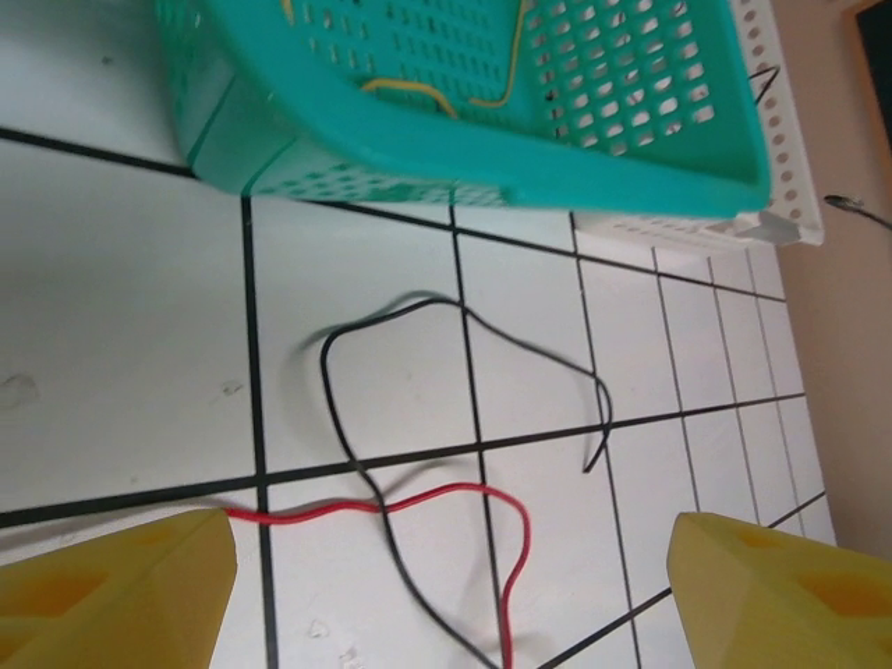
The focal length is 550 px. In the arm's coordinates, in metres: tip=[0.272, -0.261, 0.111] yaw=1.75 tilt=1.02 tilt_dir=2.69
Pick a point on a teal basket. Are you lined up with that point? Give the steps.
Teal basket: pixel (630, 117)
Spot straight below the gripper: (218, 523)
Offset right in the image ~ 0.158 m
Offset up in the image ~ 0.193 m
Image right, in the arm's axes = (cos(yaw), sin(yaw)) = (cos(1.75), sin(1.75)) = (-0.178, 0.984)
Image up, in the arm's axes = (-sin(yaw), cos(yaw)) = (-0.984, -0.178)
Move = offset right * image right + offset up * image up = 0.158 * (-0.178, 0.984) + 0.193 * (-0.984, -0.178) = (-0.218, 0.121) m
New position = tip + move = (0.272, -0.261) + (-0.218, 0.121) = (0.054, -0.140) m
Distance to move = sqrt((-0.218)**2 + 0.121**2) = 0.249 m
Lined up (within 0.02 m)? 0.249 >= 0.02, so no
